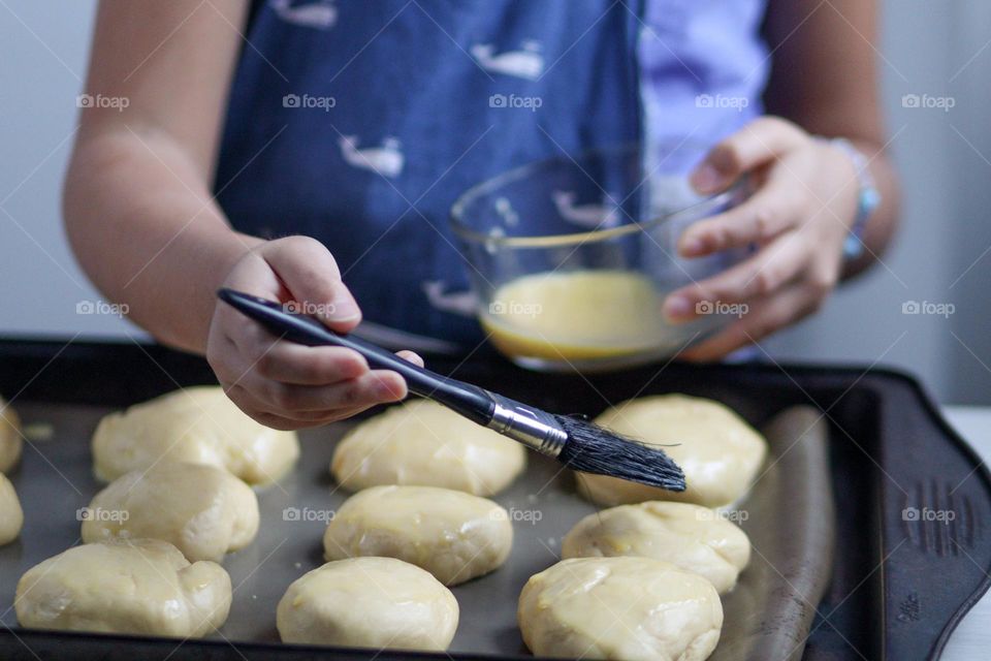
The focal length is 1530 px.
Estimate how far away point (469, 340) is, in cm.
74.6
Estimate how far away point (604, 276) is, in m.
0.65
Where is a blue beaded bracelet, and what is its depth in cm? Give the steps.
Pixel: (862, 197)
Opposite edges: (849, 140), (859, 257)
Size in the image = √((859 - 849)² + (257 - 140)²) = 117 px
Actual size ≈ 5.5 cm
Distance from the camera = focal length · actual size / size in the image = 1530 · 5.5 / 117 = 71.9 cm
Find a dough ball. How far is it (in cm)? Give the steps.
Pixel: (124, 591)
Opposite edges: (17, 591), (229, 593)
Size in the image = √((229 - 17)² + (593 - 591)²) = 212 px
Actual size ≈ 7.3 cm
Distance from the camera = focal length · actual size / size in the image = 1530 · 7.3 / 212 = 52.7 cm
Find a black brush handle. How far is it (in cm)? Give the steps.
Pixel: (372, 352)
Opposite edges: (217, 292), (493, 410)
Size in the image = √((493 - 217)² + (410 - 292)²) = 300 px
Actual size ≈ 9.5 cm
Distance from the camera = focal length · actual size / size in the image = 1530 · 9.5 / 300 = 48.5 cm
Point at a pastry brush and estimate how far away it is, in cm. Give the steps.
Pixel: (481, 405)
Opposite edges: (221, 293), (683, 488)
Size in the image = √((683 - 221)² + (488 - 293)²) = 501 px
Actual size ≈ 17.1 cm
Distance from the camera = focal length · actual size / size in the image = 1530 · 17.1 / 501 = 52.2 cm
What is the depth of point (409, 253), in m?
0.72
